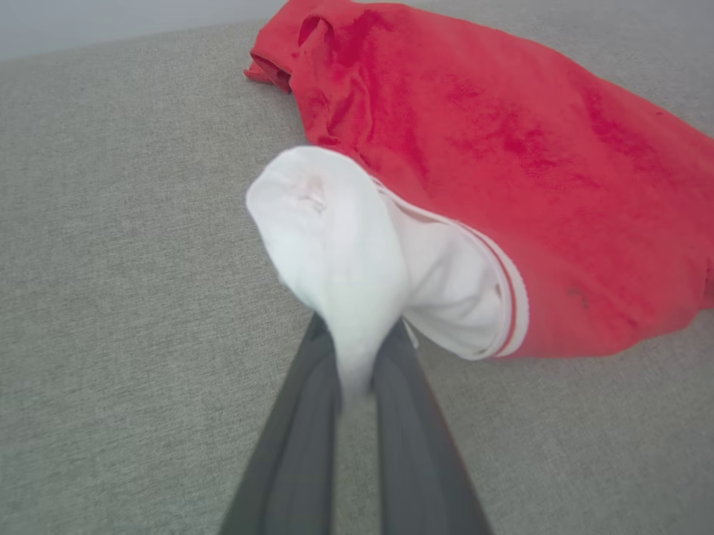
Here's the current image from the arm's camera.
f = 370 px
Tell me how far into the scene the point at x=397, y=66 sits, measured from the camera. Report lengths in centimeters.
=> 22.3 centimeters
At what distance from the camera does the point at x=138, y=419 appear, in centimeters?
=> 16.4 centimeters
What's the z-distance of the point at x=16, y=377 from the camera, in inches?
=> 6.6 inches
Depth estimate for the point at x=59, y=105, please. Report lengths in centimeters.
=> 25.2 centimeters
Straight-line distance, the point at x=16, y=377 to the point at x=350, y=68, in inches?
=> 9.5 inches
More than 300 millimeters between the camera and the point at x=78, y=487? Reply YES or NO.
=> NO
